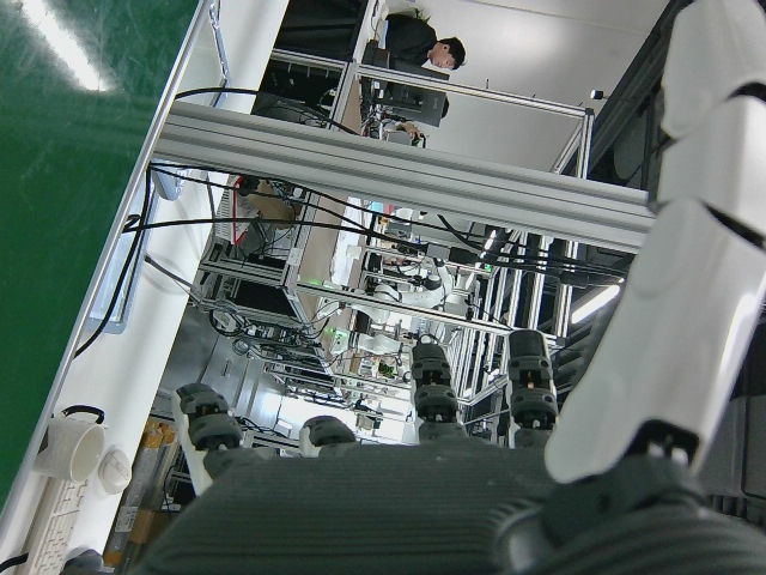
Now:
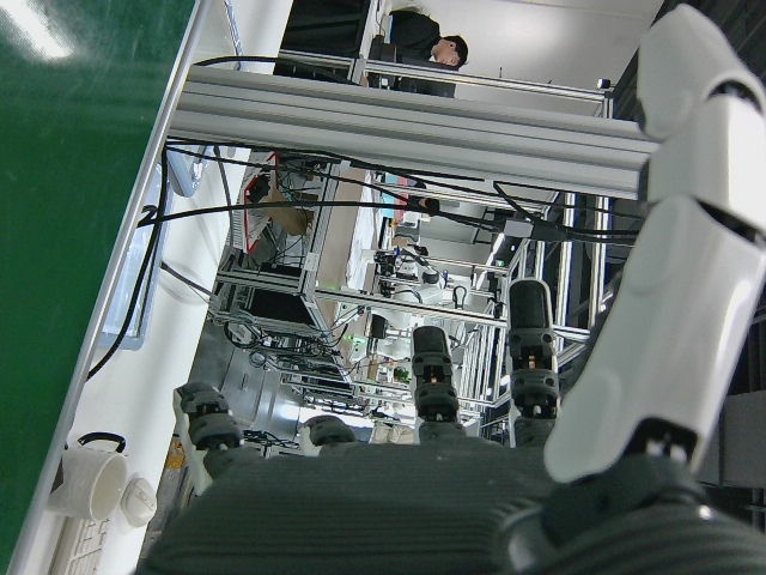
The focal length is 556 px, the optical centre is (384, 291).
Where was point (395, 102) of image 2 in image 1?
[341, 142]
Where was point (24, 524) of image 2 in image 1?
[23, 459]
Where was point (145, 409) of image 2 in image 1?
[124, 387]
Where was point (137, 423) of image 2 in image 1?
[116, 399]
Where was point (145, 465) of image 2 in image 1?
[122, 438]
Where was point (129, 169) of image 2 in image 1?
[113, 202]
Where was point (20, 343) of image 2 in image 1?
[29, 330]
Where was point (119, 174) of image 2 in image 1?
[105, 206]
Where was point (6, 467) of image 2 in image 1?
[14, 417]
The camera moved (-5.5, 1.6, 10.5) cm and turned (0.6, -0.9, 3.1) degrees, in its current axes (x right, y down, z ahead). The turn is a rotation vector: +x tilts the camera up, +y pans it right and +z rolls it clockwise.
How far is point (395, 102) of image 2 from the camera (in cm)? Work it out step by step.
Match in image 1: (341, 142)
Lens distortion: small
With the camera's turn undone = (341, 142) rotated by (-0.6, 0.9, -3.1) degrees = (342, 151)
Parallax in x = 342 − 395 = -53 px
Pixels from centre = 342 − 384 = -42 px
Depth = (focal length × move right − pixels from centre × move ahead) / parallax = (556 × (-5.5) − (-42) × 10.5) / (-53) = (-3058 − (-441)) / (-53) = -2617 / (-53) = 49.4 cm
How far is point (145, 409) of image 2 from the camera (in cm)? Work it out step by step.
Match in image 1: (124, 387)
Lens distortion: small
With the camera's turn undone = (124, 387) rotated by (-0.6, 0.9, -3.1) degrees = (140, 406)
Parallax in x = 140 − 145 = -5 px, too small to triangulate
Depth by eye ≈ 98.2 cm
